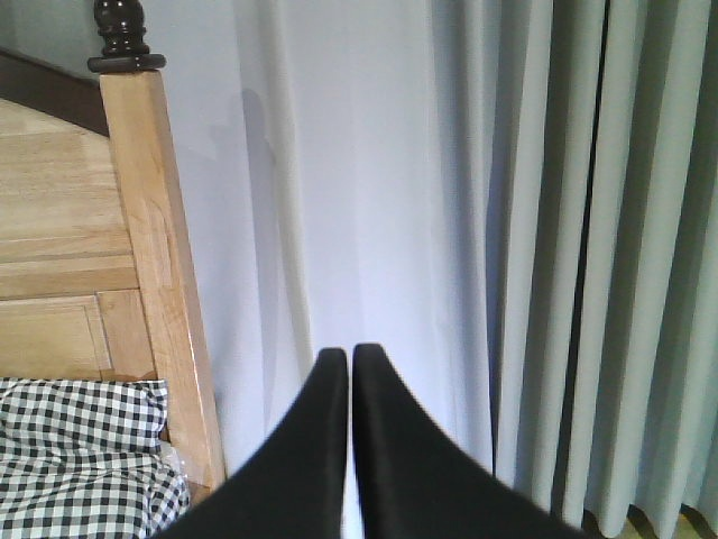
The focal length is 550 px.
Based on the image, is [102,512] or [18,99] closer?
[102,512]

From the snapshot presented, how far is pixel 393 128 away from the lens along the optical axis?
2.766ft

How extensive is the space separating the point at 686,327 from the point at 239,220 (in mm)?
851

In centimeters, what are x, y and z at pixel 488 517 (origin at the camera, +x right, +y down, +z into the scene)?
(1.5, 3.0, 6.1)

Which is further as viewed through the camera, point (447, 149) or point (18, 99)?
point (447, 149)

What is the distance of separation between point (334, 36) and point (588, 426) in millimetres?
867

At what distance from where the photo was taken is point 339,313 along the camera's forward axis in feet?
2.931

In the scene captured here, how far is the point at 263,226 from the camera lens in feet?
2.998

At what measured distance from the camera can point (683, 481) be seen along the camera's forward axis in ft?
3.770

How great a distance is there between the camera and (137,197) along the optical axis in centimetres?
74.1

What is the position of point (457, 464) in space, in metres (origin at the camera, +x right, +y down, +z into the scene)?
(0.015, 0.029, 0.075)

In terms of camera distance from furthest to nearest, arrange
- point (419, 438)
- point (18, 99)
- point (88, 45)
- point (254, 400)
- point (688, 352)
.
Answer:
point (688, 352), point (254, 400), point (88, 45), point (18, 99), point (419, 438)

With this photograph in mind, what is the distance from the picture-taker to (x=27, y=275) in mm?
791

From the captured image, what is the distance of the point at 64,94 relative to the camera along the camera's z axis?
715mm

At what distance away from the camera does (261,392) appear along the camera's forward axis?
949mm

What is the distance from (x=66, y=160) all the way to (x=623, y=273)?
956 mm

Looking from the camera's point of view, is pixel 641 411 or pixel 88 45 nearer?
pixel 88 45

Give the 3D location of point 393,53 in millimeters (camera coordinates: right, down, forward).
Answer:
(65, -281, 814)

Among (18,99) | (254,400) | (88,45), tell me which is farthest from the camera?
(254,400)

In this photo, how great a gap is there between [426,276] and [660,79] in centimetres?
50.2

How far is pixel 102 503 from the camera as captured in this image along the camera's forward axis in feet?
2.219

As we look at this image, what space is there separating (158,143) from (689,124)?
843mm

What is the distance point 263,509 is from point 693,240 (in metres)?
1.153
